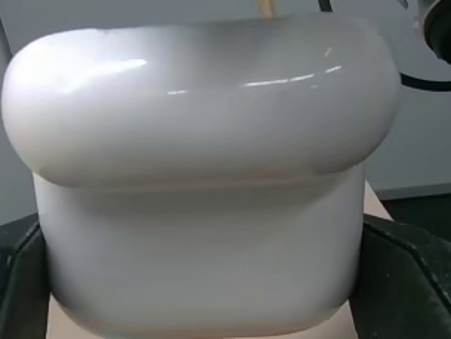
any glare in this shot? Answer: Yes, there are bright reflections on the upper part of the big shiny object.
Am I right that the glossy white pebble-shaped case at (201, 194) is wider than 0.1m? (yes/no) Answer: no
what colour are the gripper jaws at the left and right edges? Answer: black or very dark grey
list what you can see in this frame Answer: glossy rounded object, two gripper jaws, cable, wall
